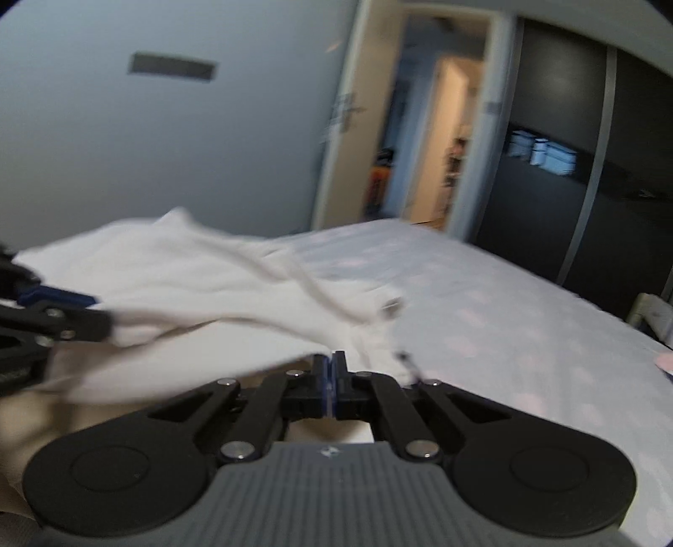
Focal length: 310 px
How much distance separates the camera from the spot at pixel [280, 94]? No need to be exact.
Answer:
approximately 112 cm
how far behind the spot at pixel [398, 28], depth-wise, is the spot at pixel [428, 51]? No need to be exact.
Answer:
approximately 103 cm
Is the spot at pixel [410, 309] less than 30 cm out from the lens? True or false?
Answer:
false
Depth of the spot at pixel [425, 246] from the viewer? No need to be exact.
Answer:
approximately 115 cm
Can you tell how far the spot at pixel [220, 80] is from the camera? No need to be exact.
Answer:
approximately 91 cm
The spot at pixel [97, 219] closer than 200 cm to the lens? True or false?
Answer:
true
